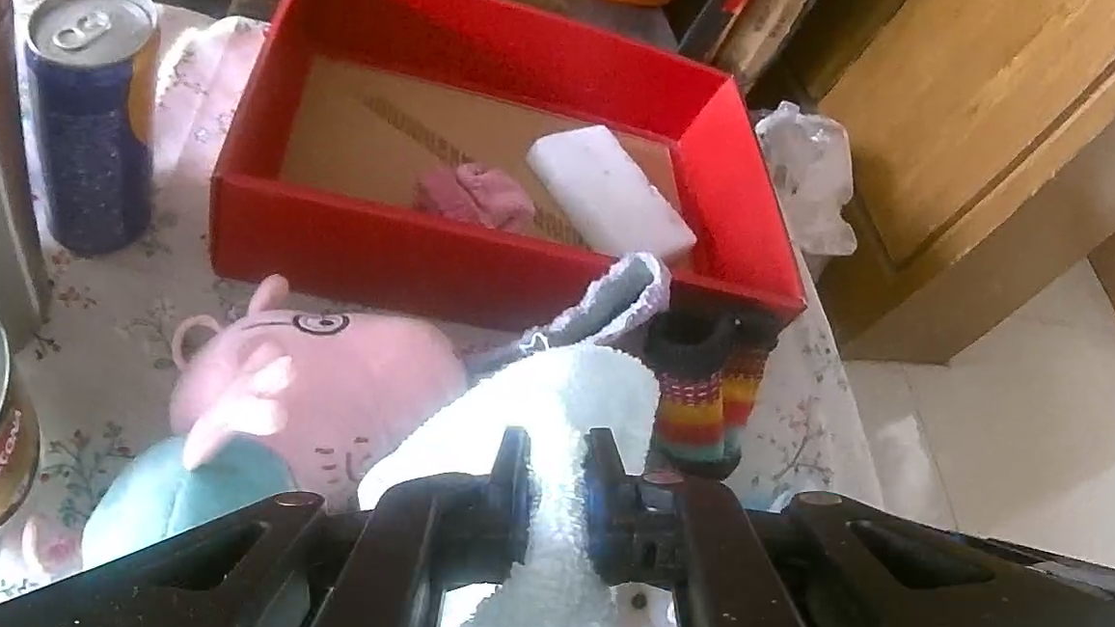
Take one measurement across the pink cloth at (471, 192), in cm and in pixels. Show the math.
Physical size ≈ 5.7 cm
Edge pixels: (420, 179), (536, 209)
Size in pixels = √((536 − 420)² + (209 − 179)²) = 120 px
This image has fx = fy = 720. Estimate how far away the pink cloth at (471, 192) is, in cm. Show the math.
Distance from the camera = focal length × physical size ÷ size in pixels = 720 × 5.7 ÷ 120 = 34.2 cm
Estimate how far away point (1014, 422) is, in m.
1.037
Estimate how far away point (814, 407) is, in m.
0.411
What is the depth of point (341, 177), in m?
0.365
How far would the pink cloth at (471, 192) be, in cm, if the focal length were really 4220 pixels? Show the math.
Distance from the camera = focal length × physical size ÷ size in pixels = 4220 × 5.7 ÷ 120 = 200.4 cm
